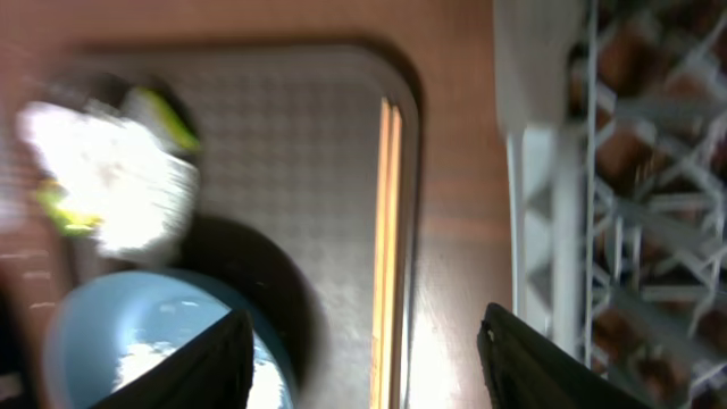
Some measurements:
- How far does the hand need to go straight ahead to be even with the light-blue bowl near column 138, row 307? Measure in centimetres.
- 16.8 cm
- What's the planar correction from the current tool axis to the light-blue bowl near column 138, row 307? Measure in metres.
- left 0.186 m, down 0.135 m
